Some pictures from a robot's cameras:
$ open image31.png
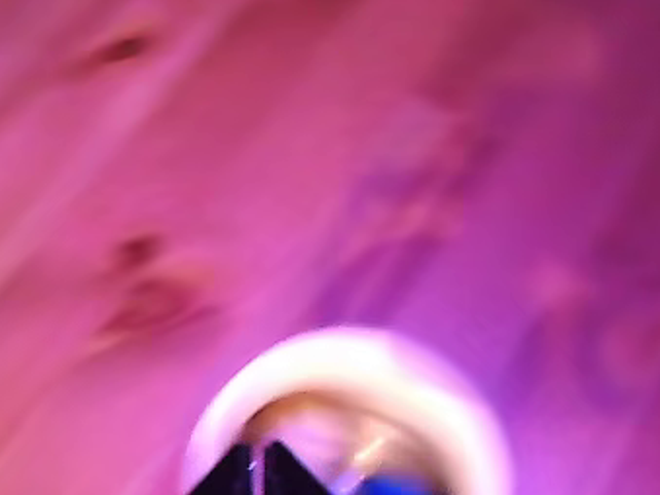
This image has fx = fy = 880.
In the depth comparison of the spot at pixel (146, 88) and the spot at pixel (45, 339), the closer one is the spot at pixel (45, 339).
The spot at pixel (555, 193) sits 0.389 meters from the camera.
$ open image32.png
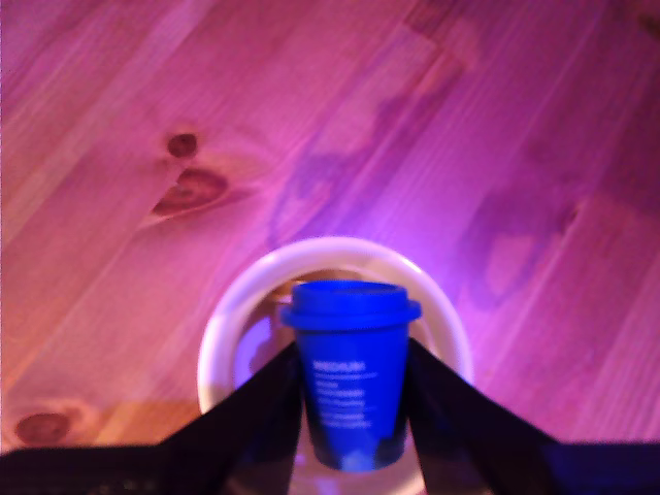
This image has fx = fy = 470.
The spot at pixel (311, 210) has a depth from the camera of 0.246 meters.
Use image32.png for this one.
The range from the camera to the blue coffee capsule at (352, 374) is 0.100 meters.
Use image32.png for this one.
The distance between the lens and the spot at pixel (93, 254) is 0.234 meters.
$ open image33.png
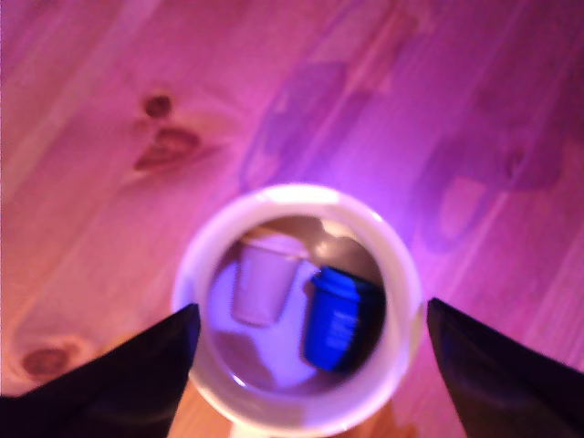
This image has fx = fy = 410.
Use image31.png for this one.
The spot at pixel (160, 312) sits 0.350 meters from the camera.
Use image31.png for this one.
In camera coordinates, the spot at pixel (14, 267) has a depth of 0.354 meters.
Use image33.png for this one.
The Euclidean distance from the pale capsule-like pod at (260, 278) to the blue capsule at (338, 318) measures 0.040 meters.
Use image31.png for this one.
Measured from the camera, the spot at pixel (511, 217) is 0.382 meters away.
